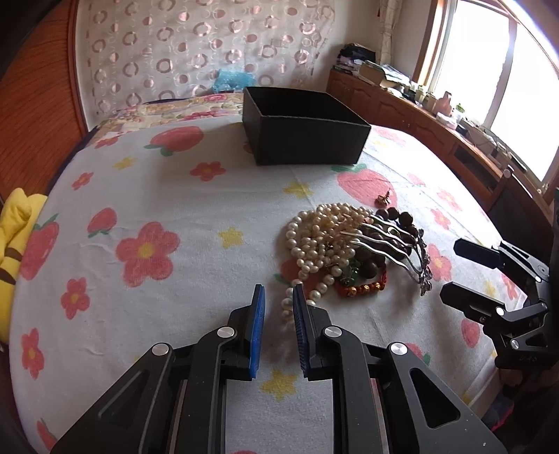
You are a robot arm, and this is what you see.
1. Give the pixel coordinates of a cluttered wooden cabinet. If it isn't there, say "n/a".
(419, 115)
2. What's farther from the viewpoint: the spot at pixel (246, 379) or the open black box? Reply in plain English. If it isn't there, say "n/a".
It would be the open black box.
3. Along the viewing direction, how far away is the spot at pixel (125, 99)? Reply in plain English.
Estimated at 1261 mm.
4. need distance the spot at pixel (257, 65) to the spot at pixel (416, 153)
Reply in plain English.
Around 1906 mm.
